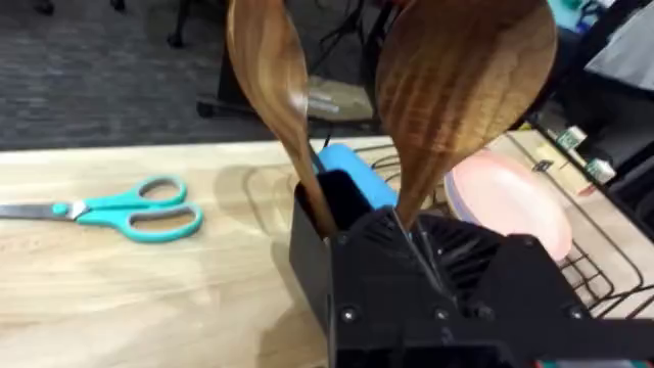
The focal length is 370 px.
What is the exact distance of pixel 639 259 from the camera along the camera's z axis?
59.3cm

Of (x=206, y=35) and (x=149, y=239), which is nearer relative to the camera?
(x=149, y=239)

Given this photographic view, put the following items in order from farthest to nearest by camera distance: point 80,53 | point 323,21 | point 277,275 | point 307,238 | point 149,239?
1. point 323,21
2. point 80,53
3. point 277,275
4. point 149,239
5. point 307,238

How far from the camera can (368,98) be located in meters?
2.077

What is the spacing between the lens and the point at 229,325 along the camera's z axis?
0.322 m

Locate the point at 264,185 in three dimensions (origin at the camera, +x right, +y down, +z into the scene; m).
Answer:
(-0.070, -0.003, 0.433)

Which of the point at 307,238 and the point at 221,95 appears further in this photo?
the point at 221,95

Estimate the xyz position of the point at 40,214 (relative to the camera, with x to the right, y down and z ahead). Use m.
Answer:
(-0.247, 0.023, 0.323)

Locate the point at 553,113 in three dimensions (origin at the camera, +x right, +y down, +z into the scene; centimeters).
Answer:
(117.3, -37.8, 190.5)

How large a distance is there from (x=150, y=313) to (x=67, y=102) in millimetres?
1577

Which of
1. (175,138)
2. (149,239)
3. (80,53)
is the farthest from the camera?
(80,53)

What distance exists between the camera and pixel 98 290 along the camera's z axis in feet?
1.001

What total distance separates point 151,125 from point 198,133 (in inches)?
7.54

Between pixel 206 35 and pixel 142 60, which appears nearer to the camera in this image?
pixel 142 60

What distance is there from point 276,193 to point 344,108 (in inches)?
62.71

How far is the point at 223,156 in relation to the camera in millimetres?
441

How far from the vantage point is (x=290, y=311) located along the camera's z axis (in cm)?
34.8

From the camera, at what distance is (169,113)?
1658 millimetres

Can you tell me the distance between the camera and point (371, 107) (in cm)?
202.8

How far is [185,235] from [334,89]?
5.816 feet

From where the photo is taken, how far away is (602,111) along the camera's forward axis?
219.8cm

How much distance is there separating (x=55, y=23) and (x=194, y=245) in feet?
6.716

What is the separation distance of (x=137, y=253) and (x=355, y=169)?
0.719ft
